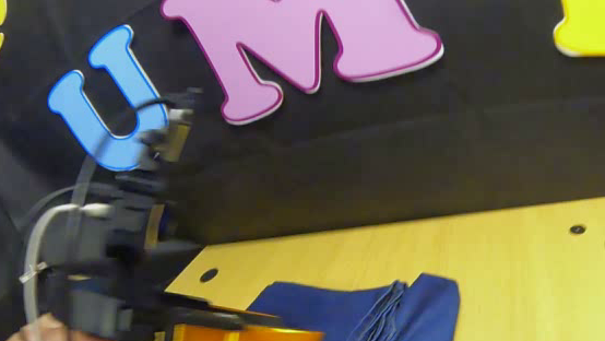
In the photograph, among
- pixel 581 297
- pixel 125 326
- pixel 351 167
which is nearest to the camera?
pixel 125 326

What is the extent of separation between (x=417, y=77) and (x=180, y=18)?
391 millimetres

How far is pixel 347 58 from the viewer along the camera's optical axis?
1.578 feet

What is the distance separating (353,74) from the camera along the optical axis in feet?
1.620

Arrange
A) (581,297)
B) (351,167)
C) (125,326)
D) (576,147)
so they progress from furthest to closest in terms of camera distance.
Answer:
(351,167)
(576,147)
(581,297)
(125,326)

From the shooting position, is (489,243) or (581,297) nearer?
(581,297)

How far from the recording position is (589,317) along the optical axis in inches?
10.70

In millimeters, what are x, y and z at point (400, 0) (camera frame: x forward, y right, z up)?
(407, 117, 267)

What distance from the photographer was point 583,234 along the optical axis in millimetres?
396

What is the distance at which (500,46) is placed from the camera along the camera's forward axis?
0.394 metres

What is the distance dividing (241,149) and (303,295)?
12.38 inches

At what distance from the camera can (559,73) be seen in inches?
14.87

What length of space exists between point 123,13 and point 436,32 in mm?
526

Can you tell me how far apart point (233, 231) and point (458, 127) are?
54.3cm

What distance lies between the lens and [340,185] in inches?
24.62

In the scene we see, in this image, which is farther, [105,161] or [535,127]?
[105,161]

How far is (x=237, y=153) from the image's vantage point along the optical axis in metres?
0.645

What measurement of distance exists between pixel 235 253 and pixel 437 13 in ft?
2.314

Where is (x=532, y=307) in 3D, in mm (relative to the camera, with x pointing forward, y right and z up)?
(332, 286, -181)

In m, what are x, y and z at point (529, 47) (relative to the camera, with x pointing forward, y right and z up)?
(0.377, 0.291, 0.211)

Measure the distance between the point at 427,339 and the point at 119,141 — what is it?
700 mm

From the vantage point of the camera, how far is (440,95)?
469mm

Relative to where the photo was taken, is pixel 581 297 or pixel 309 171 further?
pixel 309 171
